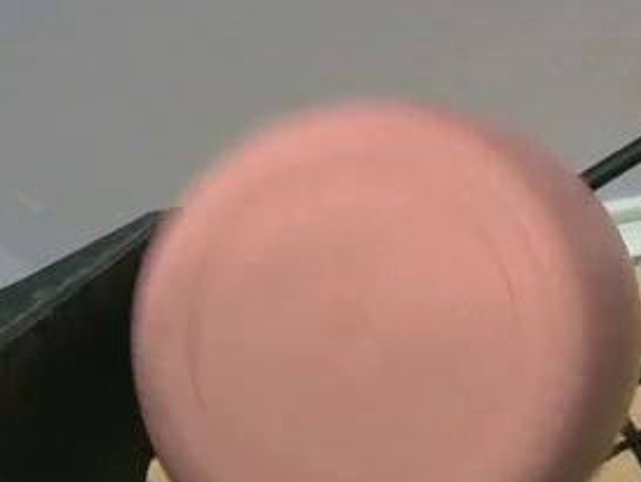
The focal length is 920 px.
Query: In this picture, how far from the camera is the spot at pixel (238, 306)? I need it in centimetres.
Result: 11.3
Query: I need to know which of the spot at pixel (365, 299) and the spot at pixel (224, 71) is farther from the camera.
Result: spot at pixel (224, 71)
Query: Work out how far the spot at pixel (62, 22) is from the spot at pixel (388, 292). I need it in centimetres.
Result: 33.1
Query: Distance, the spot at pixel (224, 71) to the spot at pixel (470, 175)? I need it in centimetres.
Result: 32.6
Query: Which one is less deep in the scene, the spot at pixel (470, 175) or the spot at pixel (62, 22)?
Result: spot at pixel (470, 175)
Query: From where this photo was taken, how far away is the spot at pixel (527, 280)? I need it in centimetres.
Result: 10.3
